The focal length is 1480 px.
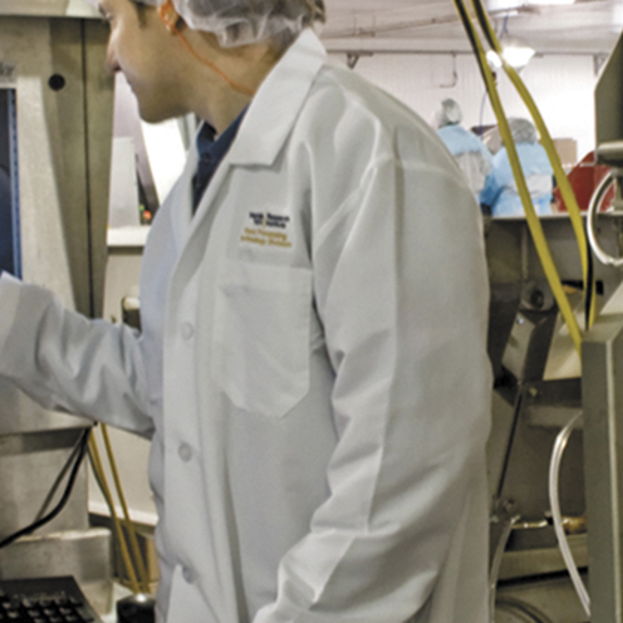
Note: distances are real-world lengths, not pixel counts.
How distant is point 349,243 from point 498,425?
746 mm

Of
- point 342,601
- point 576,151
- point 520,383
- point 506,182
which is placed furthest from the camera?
point 576,151

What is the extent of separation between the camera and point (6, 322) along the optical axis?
1792 mm

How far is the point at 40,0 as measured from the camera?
1.94m

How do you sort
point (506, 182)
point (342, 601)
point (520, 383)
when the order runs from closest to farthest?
point (342, 601)
point (520, 383)
point (506, 182)

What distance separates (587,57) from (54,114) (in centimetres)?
1501

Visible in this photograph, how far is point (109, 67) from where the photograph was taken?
181 cm

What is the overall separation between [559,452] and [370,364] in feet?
1.84

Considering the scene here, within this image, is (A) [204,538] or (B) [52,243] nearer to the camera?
(A) [204,538]

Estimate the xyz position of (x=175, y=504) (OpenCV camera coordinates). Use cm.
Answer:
(-15, 21, 159)

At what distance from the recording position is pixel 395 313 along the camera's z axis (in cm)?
141

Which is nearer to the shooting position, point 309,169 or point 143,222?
point 309,169

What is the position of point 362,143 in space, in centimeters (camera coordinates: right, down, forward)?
(5, -17, 147)

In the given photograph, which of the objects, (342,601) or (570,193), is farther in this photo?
(570,193)

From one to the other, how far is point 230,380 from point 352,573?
243 millimetres

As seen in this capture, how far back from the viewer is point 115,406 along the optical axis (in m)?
1.83

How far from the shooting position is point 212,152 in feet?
5.65

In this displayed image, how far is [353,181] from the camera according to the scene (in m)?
1.47

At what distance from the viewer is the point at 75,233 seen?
6.56 ft

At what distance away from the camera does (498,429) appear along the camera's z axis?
210 cm

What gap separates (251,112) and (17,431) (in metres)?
0.61

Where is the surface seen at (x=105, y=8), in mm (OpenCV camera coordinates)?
(-237, -349, 1678)

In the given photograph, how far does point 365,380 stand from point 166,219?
470mm
